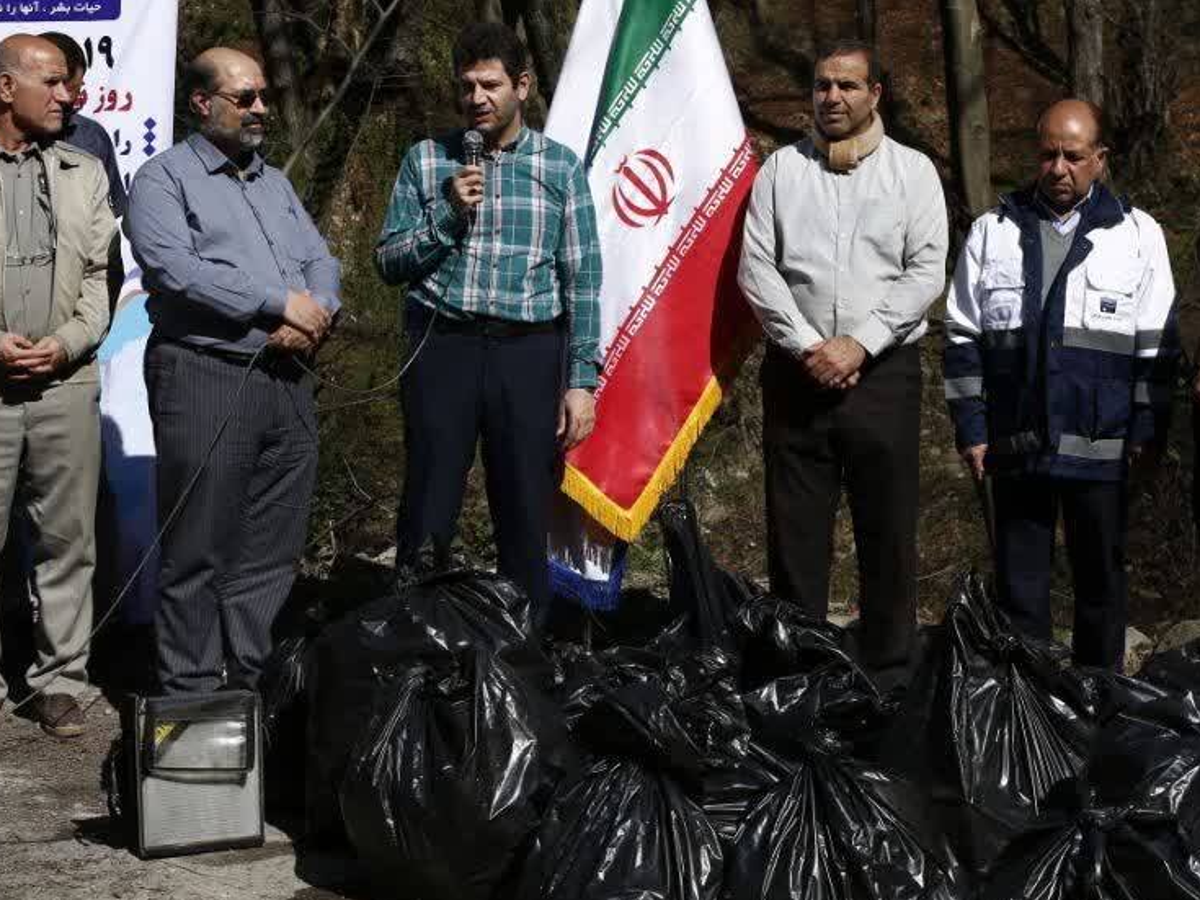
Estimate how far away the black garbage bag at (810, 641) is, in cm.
569.5
